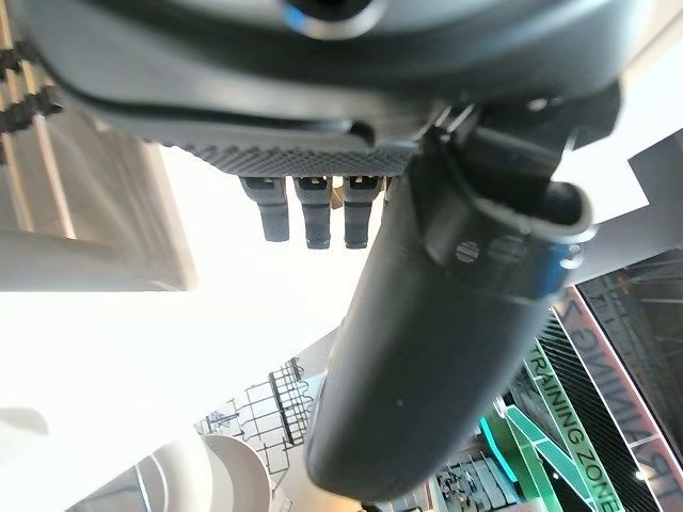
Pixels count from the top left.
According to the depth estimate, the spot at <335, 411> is 2.9 in from the camera.
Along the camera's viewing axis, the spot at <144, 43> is 1.6 in out.
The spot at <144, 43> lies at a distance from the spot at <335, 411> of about 2.9 in.
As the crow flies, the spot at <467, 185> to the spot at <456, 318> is 0.9 in.
